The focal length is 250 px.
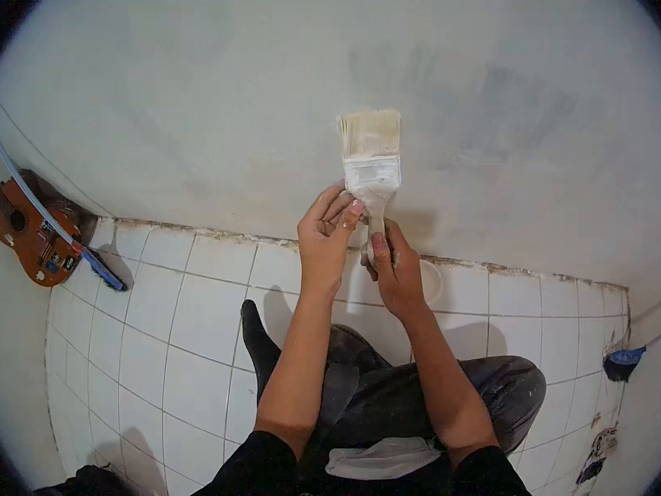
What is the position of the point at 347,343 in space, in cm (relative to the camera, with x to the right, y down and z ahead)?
(2.9, 16.6, 41.8)

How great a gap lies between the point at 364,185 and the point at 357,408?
0.319 m

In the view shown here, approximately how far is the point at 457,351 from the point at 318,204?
0.472 metres

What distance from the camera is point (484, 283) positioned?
1.820 ft

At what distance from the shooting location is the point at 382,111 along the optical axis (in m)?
0.234

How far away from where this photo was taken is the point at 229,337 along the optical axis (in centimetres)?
55.0

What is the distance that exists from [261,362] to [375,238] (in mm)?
292

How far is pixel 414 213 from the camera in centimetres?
42.8

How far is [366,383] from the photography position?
35.2cm

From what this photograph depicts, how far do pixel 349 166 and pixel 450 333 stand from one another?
0.456m

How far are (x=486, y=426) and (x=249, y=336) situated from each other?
418mm

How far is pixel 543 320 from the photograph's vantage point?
51.0cm

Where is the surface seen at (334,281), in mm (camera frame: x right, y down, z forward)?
(5, 41, 311)

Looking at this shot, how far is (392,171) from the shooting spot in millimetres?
266

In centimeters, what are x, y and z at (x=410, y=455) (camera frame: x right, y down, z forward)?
(12.6, 33.5, 29.2)

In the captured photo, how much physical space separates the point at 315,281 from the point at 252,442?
9.69 inches

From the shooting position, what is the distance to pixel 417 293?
1.024 feet

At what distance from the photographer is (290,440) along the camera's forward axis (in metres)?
0.266
